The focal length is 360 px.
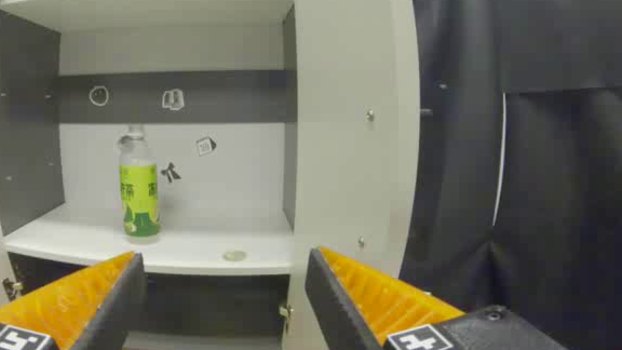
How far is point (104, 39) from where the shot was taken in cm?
51.1

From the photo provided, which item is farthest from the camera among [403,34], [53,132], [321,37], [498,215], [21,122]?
[498,215]

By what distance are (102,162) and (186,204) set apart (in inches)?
7.39

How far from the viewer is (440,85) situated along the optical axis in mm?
1011

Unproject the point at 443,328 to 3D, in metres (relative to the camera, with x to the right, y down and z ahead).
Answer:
(0.042, 0.051, 0.087)

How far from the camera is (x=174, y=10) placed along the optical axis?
0.46 metres

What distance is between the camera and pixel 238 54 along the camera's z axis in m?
0.58

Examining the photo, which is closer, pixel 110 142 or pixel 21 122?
pixel 21 122

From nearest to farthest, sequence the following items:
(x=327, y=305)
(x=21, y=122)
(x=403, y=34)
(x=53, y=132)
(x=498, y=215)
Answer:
(x=327, y=305) → (x=403, y=34) → (x=21, y=122) → (x=53, y=132) → (x=498, y=215)

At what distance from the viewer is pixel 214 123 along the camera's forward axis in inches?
23.41

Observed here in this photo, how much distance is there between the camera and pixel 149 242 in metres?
0.47

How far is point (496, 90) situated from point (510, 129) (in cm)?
15.1

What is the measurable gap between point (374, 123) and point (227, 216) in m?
0.46

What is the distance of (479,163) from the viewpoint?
107.1 cm

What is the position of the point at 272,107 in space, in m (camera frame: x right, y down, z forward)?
(-0.067, -0.137, 0.610)

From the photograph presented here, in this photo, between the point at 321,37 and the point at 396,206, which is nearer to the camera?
the point at 396,206

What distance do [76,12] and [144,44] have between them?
5.97 inches

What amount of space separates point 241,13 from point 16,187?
0.51 metres

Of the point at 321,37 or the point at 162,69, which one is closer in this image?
the point at 321,37

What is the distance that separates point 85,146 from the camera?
21.70 inches

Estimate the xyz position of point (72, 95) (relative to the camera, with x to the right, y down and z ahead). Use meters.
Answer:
(-0.444, -0.161, 0.522)

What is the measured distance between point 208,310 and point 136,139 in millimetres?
400

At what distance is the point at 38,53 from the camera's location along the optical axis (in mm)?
427
